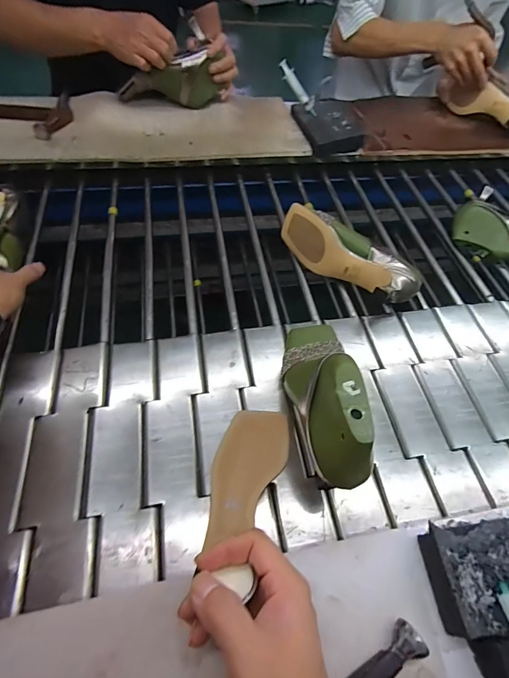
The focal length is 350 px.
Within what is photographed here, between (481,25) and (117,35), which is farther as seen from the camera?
(481,25)

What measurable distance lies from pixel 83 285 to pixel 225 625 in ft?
2.586

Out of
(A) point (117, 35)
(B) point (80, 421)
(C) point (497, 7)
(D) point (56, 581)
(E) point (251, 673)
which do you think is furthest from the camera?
(C) point (497, 7)

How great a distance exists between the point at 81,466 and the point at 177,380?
0.491ft

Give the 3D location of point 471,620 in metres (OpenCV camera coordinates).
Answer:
(0.173, 0.224, 0.279)

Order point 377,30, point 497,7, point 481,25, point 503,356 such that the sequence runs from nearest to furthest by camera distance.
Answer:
point 503,356 → point 481,25 → point 377,30 → point 497,7

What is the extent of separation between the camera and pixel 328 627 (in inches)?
11.79

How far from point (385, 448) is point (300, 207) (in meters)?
0.388

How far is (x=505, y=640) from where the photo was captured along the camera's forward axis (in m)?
0.272

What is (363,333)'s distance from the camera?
0.543m

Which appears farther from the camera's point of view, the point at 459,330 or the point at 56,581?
the point at 459,330

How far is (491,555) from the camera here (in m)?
0.309

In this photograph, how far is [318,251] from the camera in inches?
22.33

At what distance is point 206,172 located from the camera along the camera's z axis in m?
0.735

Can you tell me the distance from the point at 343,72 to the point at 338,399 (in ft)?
3.942

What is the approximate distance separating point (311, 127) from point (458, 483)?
2.331 ft

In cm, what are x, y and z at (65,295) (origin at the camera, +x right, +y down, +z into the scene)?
(-29.2, -6.8, 54.1)

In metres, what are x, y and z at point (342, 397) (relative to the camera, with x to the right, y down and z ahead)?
(0.084, 0.056, 0.335)

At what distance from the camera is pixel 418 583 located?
1.044 ft

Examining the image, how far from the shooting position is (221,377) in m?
0.483

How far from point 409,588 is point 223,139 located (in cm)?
79.3

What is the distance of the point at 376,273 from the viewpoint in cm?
55.1

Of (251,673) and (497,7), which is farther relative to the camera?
(497,7)
